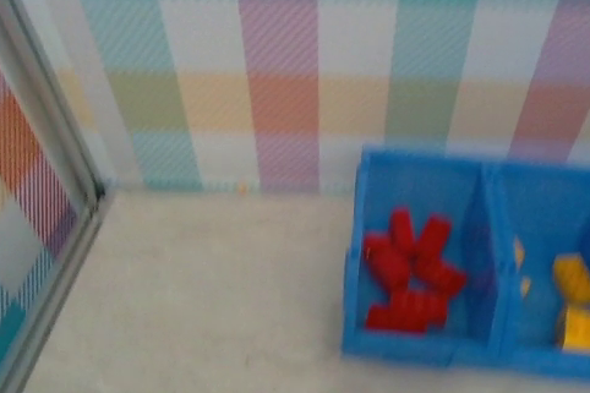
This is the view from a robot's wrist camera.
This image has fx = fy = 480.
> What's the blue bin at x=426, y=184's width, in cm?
15.4 cm
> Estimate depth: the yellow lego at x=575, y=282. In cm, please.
56.4 cm
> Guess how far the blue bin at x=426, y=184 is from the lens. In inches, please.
23.4 in
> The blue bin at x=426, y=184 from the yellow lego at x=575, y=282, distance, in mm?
211 mm
